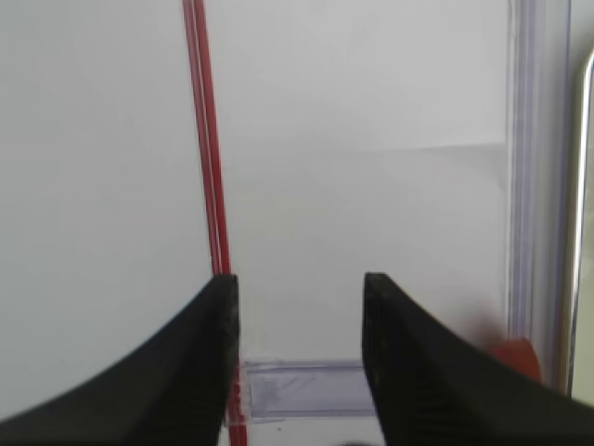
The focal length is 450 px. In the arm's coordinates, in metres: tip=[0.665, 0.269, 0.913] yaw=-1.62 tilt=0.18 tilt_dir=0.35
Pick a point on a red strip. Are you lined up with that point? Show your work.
Red strip: pixel (195, 16)
Where the gripper would land: (315, 203)
Offset right in the picture ≈ -0.062 m
Offset up in the picture ≈ 0.098 m
Picture right, in the arm's axes = (cos(yaw), sin(yaw)) = (cos(-1.62), sin(-1.62)) = (-0.049, -0.999)
Picture up, in the arm's axes = (-sin(yaw), cos(yaw)) = (0.999, -0.049)
Move = offset right · picture right + offset up · picture up = -0.062 · (-0.049, -0.999) + 0.098 · (0.999, -0.049) = (0.101, 0.057) m
New position = tip + move = (0.665, 0.269) + (0.101, 0.057) = (0.766, 0.326) m
Distance to move = √(0.101² + 0.057²) = 0.116 m
Lined up (within 0.02 m)? 0.116 ≥ 0.02, so no
